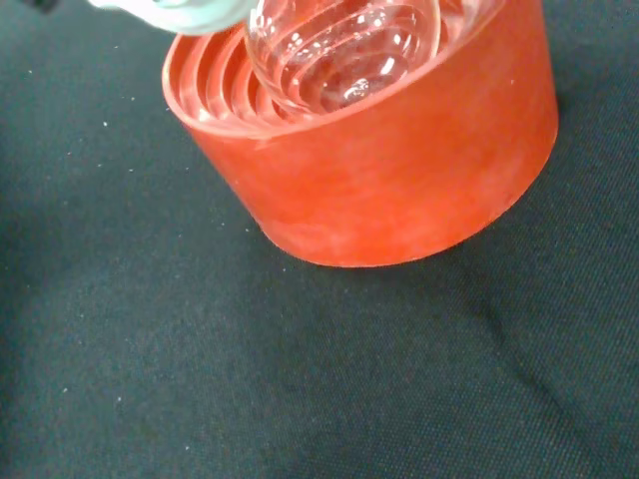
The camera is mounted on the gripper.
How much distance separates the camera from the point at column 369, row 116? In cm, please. 11.9 cm
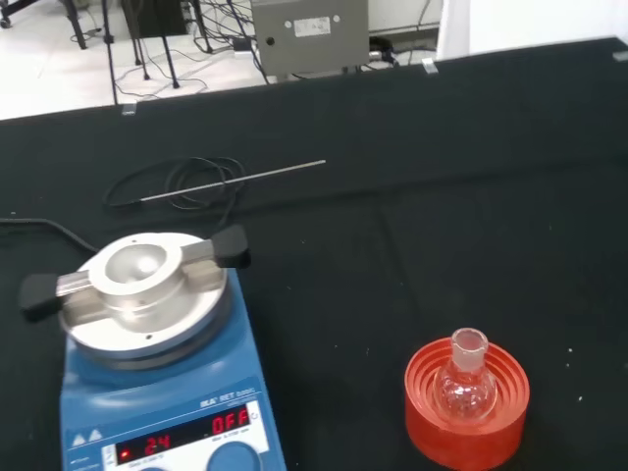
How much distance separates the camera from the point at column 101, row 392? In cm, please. 48.3 cm
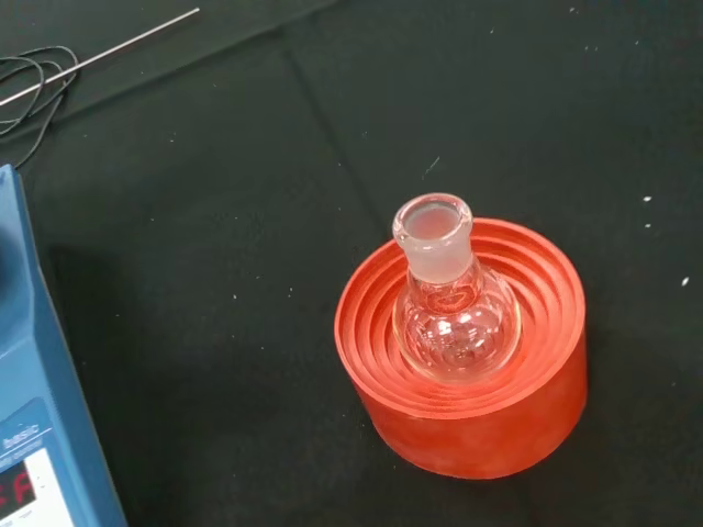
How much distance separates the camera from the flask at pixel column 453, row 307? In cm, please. 24.2 cm
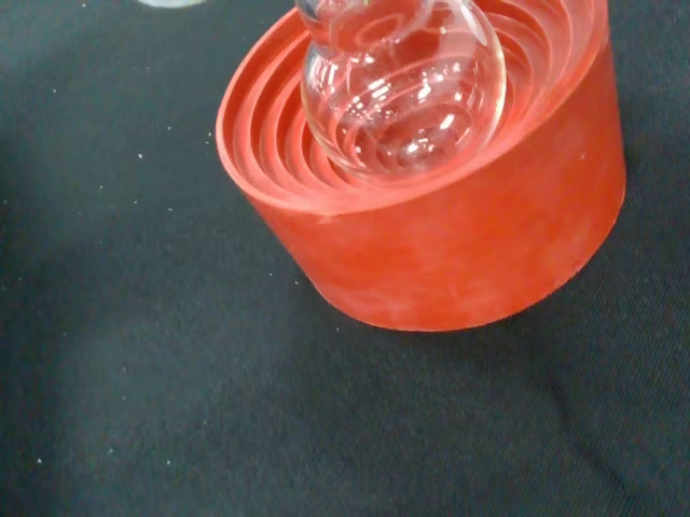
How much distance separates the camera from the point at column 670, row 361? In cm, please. 14.1 cm
